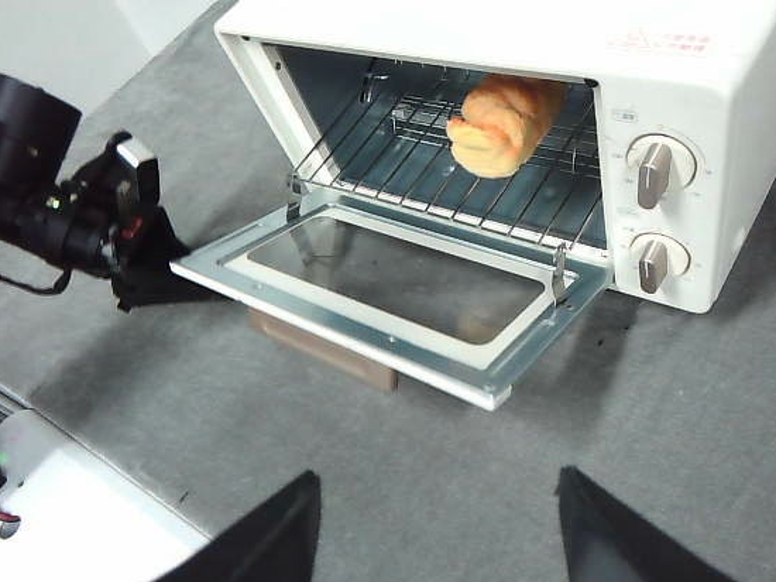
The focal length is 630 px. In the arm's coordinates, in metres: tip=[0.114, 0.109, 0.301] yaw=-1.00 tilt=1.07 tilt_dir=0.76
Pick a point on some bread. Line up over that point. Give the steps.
Bread: pixel (502, 122)
Where the gripper would land: below the picture
Error right in the picture ≈ 0.000 m
Error up in the picture ≈ 0.311 m
Picture right, in the arm's axes = (cos(yaw), sin(yaw)) = (cos(-1.00), sin(-1.00)) = (0.540, -0.841)
Picture up, in the arm's axes = (-sin(yaw), cos(yaw)) = (0.841, 0.540)
Move = error right × picture right + error up × picture up = 0.000 × (0.540, -0.841) + 0.311 × (0.841, 0.540) = (0.262, 0.168) m
New position = tip + move = (0.114, 0.109) + (0.262, 0.168) = (0.376, 0.277) m
Distance to move = √(0.262² + 0.168²) = 0.311 m
Lined up to begin with (within 0.02 m)? 0.311 ≥ 0.02, so no
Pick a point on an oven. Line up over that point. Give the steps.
Oven: pixel (737, 86)
Where the gripper would land: below the picture
Error right in the picture ≈ 0.114 m
Error up in the picture ≈ 0.217 m
Picture right, in the arm's axes = (cos(yaw), sin(yaw)) = (cos(-1.00), sin(-1.00)) = (0.540, -0.841)
Picture up, in the arm's axes = (-sin(yaw), cos(yaw)) = (0.841, 0.540)
Move = error right × picture right + error up × picture up = 0.114 × (0.540, -0.841) + 0.217 × (0.841, 0.540) = (0.244, 0.021) m
New position = tip + move = (0.114, 0.109) + (0.244, 0.021) = (0.358, 0.130) m
Distance to move = √(0.244² + 0.021²) = 0.245 m
Lined up to begin with (within 0.02 m)? 0.245 ≥ 0.02, so no
